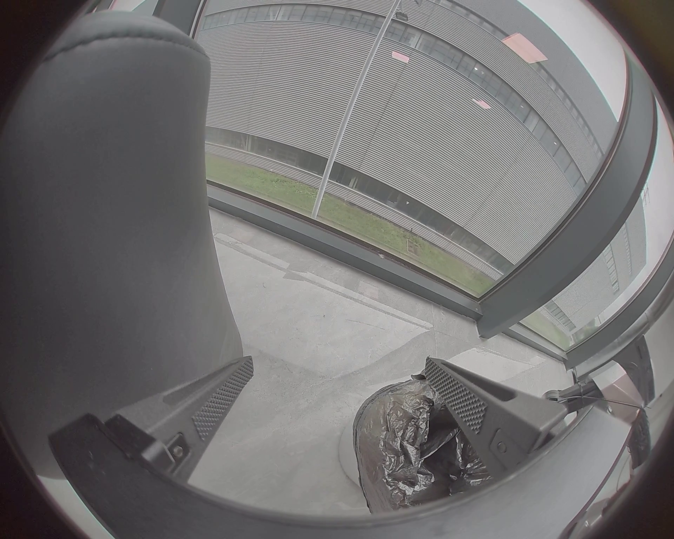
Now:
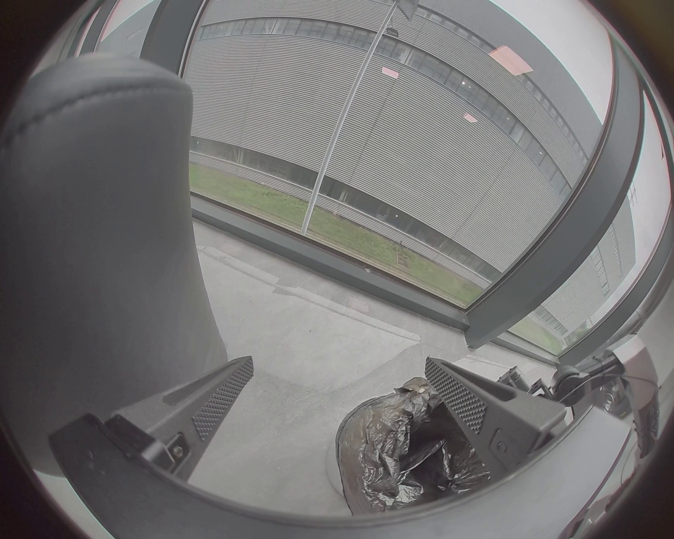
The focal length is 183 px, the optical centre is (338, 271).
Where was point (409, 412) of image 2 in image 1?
[429, 399]
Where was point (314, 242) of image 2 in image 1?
[327, 227]
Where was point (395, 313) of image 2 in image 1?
[409, 300]
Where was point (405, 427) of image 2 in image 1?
[426, 415]
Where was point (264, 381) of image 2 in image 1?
[278, 366]
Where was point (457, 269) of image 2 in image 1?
[472, 257]
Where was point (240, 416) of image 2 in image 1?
[253, 401]
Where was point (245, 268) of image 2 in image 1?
[258, 253]
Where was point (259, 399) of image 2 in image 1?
[272, 385]
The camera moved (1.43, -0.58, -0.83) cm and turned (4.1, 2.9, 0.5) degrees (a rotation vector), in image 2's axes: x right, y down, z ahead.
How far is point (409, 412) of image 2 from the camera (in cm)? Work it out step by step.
Match in image 1: (429, 399)
Lens distortion: too large to triangulate
Estimated depth ≈ 16.9 cm
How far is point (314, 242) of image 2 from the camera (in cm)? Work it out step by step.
Match in image 1: (327, 227)
Lens distortion: small
With the camera's turn undone = (327, 227) rotated by (-4.1, -2.9, -0.5) degrees = (318, 241)
Disparity in x = 318 - 314 = 4 px, too small to triangulate
Estimated depth ≈ 64.6 cm
